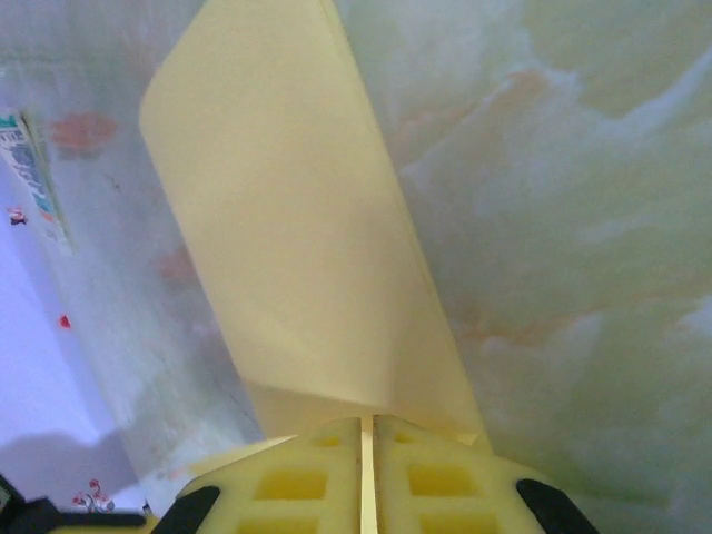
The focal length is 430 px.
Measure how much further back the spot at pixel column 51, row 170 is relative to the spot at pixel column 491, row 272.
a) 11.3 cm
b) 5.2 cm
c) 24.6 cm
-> c)
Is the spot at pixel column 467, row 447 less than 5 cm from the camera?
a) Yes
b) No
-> b)
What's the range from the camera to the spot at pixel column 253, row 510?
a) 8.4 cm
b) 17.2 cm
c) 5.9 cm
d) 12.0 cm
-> c)
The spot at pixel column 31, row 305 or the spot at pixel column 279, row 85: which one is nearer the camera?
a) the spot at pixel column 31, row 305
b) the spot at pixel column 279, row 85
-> b)
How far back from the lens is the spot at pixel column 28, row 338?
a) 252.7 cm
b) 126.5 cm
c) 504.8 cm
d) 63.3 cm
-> d)
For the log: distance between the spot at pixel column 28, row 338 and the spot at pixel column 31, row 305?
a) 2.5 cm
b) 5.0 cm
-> b)
